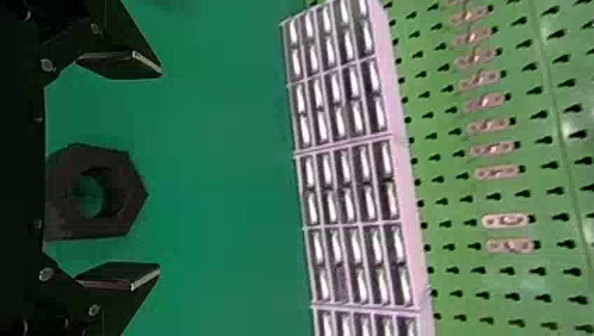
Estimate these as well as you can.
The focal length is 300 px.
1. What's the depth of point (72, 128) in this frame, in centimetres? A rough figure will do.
31
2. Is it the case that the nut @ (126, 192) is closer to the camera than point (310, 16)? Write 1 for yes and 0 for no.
1
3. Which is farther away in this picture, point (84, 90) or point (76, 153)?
point (84, 90)
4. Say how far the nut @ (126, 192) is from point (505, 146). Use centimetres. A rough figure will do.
67
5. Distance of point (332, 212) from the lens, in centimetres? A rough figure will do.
64
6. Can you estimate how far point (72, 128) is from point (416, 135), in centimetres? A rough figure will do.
64
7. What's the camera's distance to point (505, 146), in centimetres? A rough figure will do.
61
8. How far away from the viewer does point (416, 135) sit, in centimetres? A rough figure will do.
70
